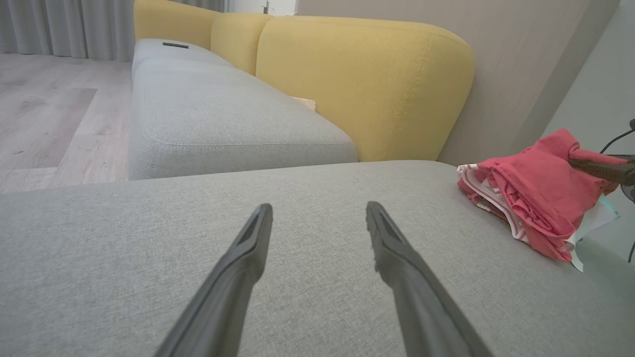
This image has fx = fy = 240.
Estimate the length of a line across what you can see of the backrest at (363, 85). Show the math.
Actual span ≈ 43.6 cm
Opposite edges: (358, 154), (368, 19)
Span in pixels = √((368 - 358)² + (154 - 19)²) = 135 px
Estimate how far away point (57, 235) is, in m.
0.182
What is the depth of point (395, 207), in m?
0.318
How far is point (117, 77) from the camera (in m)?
2.039
